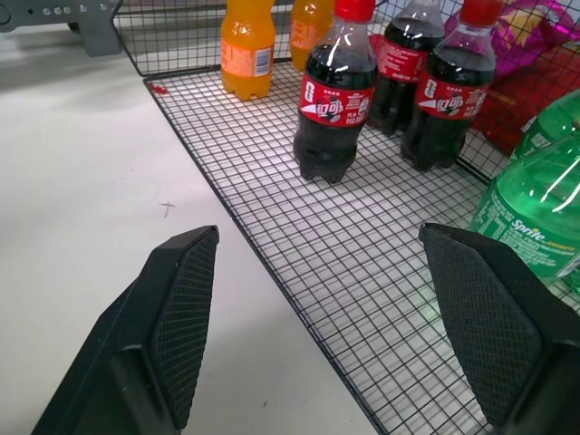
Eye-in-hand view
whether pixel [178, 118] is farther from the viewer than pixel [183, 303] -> Yes.
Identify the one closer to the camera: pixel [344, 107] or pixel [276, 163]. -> Pixel [344, 107].
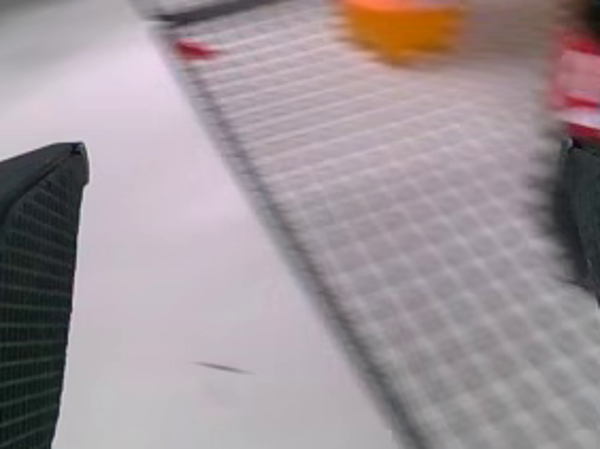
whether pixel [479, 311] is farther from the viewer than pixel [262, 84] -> No.
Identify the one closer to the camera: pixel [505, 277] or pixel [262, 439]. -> Pixel [262, 439].
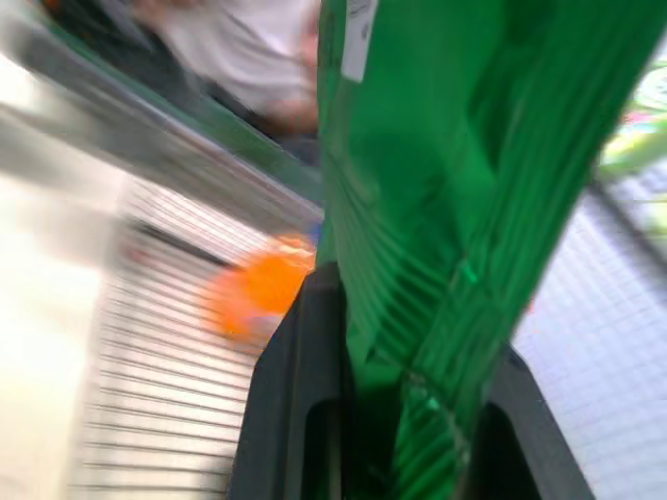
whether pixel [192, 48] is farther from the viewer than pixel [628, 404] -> Yes.
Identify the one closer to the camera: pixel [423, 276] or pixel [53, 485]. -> Pixel [423, 276].
